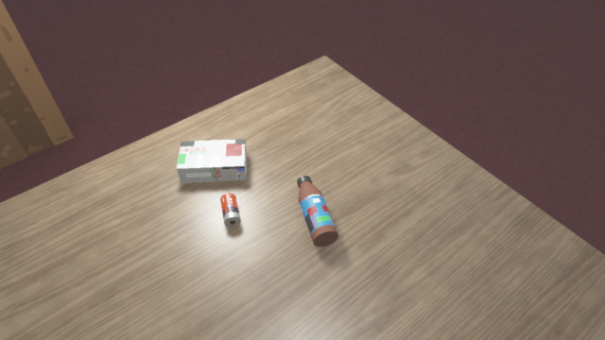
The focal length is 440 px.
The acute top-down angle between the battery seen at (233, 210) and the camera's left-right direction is 75°.
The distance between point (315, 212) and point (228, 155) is 9 in.
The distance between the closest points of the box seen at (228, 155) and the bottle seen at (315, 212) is 4 in.
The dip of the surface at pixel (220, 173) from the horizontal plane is 90°.
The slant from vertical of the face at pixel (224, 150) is 90°.
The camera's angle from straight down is 42°.
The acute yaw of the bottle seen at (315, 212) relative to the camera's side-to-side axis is 74°.
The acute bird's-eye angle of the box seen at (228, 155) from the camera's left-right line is 4°.
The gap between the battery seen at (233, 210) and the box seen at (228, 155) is 2 in.
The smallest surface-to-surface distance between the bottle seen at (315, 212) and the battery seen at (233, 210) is 5 in.
